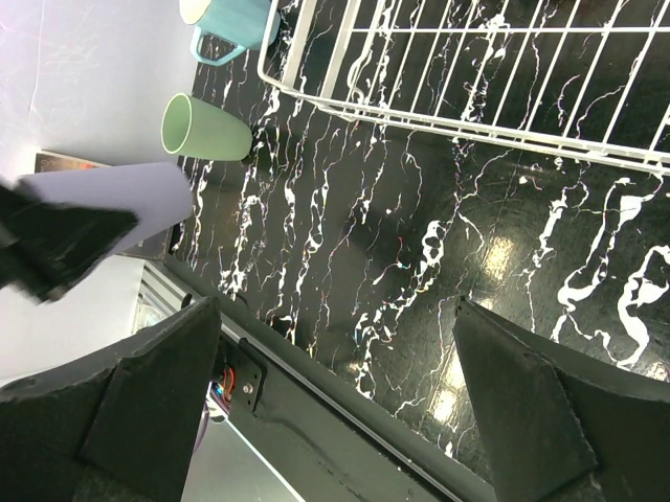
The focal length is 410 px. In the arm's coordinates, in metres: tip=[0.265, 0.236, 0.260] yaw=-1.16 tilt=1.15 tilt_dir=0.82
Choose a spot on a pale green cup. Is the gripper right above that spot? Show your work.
Pale green cup: at (196, 130)
Where the gripper would land: (538, 305)
Error right in the image ≈ -0.357 m
Error up in the image ≈ 0.220 m
Image right, in the arm's axes = (cos(yaw), sin(yaw)) = (cos(-1.16), sin(-1.16)) = (0.399, -0.917)
Image up, in the arm's axes = (-sin(yaw), cos(yaw)) = (0.917, 0.399)
Move = error right · image right + error up · image up = -0.357 · (0.399, -0.917) + 0.220 · (0.917, 0.399) = (0.059, 0.415) m
Goal = tip + move = (0.265, 0.236) + (0.059, 0.415) = (0.324, 0.651) m
Length of the move = √(0.059² + 0.415²) = 0.419 m
Lined up (within 0.02 m)? 0.419 ≥ 0.02, so no
